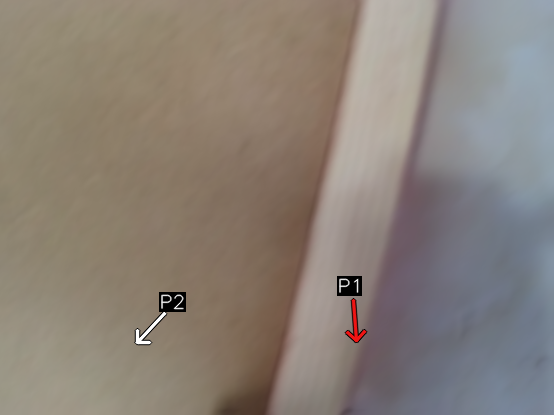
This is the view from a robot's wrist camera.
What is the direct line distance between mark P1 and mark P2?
4.9 cm
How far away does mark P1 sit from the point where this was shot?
9.0 cm
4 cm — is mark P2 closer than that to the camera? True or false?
false
